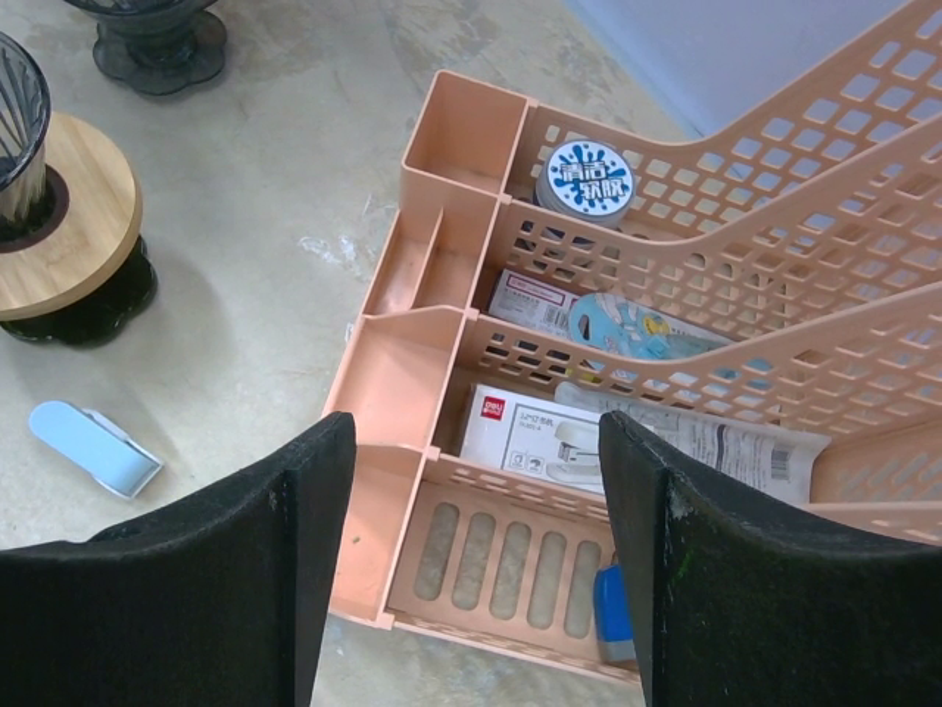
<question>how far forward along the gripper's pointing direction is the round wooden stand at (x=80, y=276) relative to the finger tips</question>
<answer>13 cm</answer>
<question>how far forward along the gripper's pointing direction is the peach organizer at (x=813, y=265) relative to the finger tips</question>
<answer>17 cm</answer>
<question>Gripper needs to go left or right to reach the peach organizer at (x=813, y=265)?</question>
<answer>Right</answer>
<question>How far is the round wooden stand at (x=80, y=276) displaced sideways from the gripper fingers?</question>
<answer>Left by 20 cm</answer>
